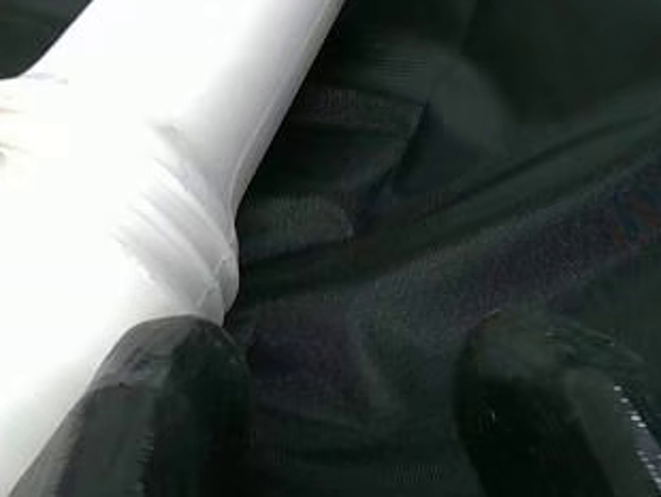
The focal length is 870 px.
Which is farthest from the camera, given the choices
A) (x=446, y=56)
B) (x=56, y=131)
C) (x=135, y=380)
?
(x=446, y=56)

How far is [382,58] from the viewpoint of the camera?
16.7 cm

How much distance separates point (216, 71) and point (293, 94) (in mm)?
23

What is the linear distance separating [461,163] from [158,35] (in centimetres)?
5.3

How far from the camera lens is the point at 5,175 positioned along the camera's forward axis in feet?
0.343

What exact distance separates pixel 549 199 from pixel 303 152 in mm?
43

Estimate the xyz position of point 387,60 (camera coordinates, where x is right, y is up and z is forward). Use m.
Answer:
(0.010, 0.035, 0.167)

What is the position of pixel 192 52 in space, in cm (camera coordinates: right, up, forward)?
(-2.1, 3.0, 13.5)

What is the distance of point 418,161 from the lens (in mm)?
149

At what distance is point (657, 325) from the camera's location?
0.124 metres

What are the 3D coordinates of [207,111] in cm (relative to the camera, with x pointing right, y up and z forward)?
(-1.8, 2.0, 12.8)

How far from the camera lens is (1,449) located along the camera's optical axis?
0.082 meters

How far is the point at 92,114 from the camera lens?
0.116m

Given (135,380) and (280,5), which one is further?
(280,5)

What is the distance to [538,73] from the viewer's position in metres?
0.158

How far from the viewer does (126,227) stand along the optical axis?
103 mm

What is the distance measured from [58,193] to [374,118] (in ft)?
0.225

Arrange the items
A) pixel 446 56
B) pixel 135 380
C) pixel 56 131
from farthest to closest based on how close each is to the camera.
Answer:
pixel 446 56 > pixel 56 131 > pixel 135 380

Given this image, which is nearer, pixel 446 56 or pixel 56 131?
pixel 56 131

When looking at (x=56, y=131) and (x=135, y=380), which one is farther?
(x=56, y=131)

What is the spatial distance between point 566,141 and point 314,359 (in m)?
0.056

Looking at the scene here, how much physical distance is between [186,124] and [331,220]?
3.1 cm

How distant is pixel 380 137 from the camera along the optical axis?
153 millimetres
